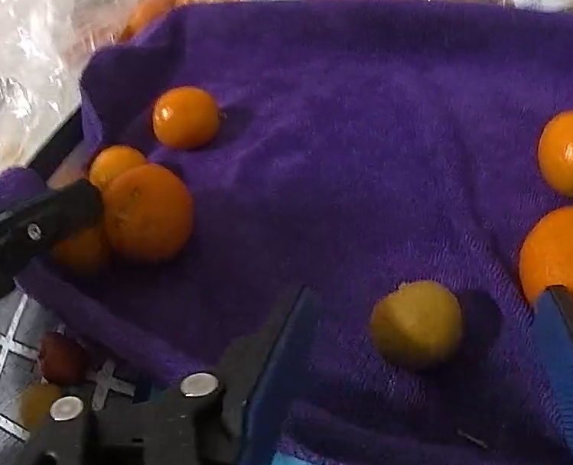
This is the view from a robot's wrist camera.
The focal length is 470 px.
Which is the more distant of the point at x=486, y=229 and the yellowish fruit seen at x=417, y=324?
The point at x=486, y=229 sits farther back.
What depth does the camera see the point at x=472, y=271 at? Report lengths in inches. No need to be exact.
Its depth is about 6 in.
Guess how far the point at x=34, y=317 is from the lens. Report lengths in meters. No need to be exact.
Depth: 0.22 m.
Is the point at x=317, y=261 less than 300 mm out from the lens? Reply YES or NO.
YES.
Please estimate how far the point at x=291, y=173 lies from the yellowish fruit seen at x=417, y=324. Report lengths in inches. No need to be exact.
Just about 4 in.
